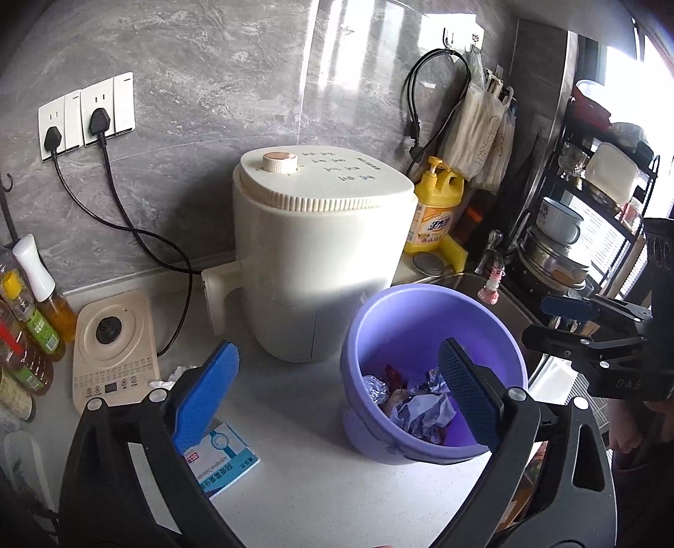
Pixel (510, 144) has a depth from the camera of 0.491 m.
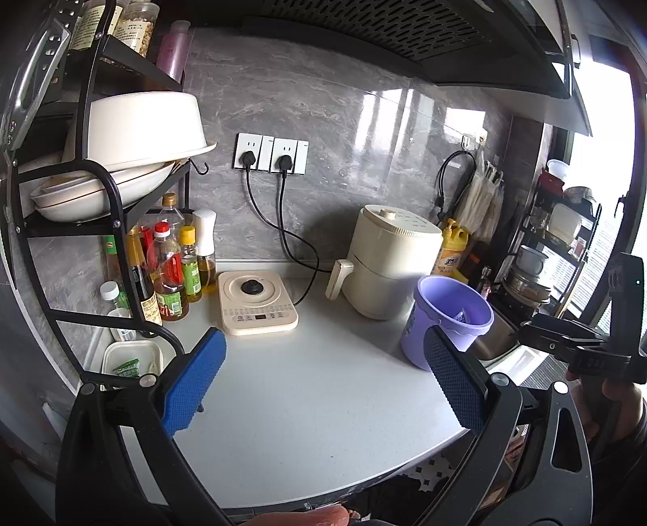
Pixel (339, 121) has a depth from the camera of 0.559 m.
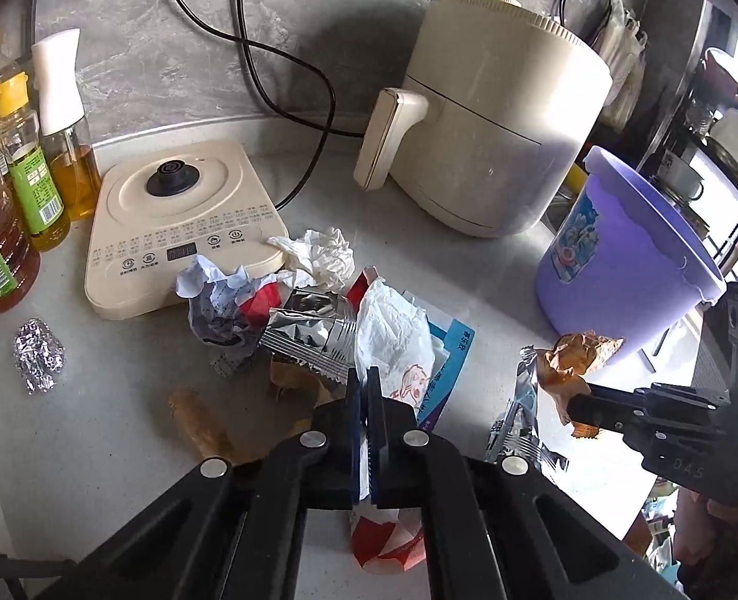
Pixel (312, 284) has a depth from the camera of 0.238 m.
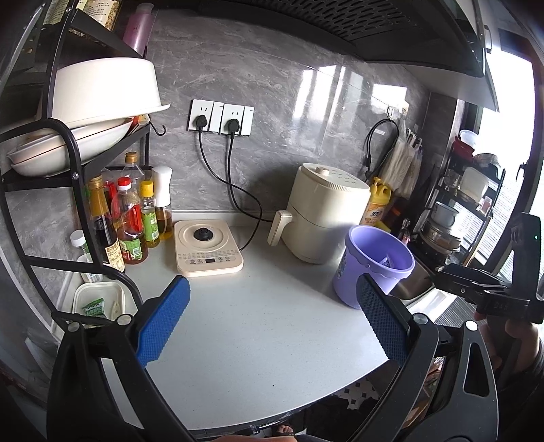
Pixel (421, 203) has a depth from the camera of 0.810 m.
